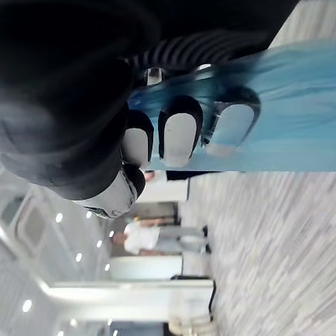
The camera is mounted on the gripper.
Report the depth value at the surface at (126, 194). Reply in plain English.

Approximately 107 mm.

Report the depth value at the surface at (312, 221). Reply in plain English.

Approximately 1339 mm.

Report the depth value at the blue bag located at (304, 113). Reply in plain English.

Approximately 112 mm.

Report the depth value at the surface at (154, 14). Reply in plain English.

Approximately 56 mm.

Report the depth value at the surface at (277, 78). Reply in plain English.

Approximately 103 mm.

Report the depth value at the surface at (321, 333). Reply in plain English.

Approximately 1275 mm.

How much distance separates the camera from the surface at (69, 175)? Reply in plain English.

I'd say 68 mm.

